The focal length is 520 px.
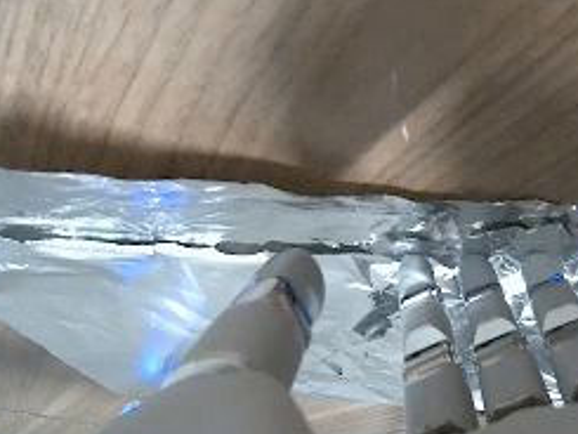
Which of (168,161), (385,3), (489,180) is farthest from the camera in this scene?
(168,161)

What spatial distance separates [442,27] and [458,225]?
2.35 inches

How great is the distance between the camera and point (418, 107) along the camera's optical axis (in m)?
0.15

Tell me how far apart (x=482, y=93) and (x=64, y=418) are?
66.0 centimetres

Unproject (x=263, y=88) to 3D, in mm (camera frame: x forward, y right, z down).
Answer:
(163, -5, -33)

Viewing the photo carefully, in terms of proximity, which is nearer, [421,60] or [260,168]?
[421,60]

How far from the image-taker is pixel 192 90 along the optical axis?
0.564ft

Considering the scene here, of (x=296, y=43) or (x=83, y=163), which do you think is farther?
(x=83, y=163)

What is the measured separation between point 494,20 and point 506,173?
0.172 ft

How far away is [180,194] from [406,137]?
80 millimetres

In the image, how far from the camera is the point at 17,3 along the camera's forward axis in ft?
0.54

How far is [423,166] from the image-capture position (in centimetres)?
17.0

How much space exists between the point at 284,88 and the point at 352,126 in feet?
0.07

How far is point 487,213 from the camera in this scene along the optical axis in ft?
0.53

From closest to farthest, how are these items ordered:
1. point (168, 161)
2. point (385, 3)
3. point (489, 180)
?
point (385, 3)
point (489, 180)
point (168, 161)

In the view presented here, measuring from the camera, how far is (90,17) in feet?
0.53

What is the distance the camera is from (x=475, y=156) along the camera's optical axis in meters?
0.16

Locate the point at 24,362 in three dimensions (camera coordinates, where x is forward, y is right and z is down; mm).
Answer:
(495, -200, 110)

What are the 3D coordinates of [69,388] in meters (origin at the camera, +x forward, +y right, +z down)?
(0.551, -0.189, 0.147)

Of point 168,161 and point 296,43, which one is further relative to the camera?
point 168,161

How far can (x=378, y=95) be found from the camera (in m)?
0.15

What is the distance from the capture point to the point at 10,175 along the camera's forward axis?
218 millimetres
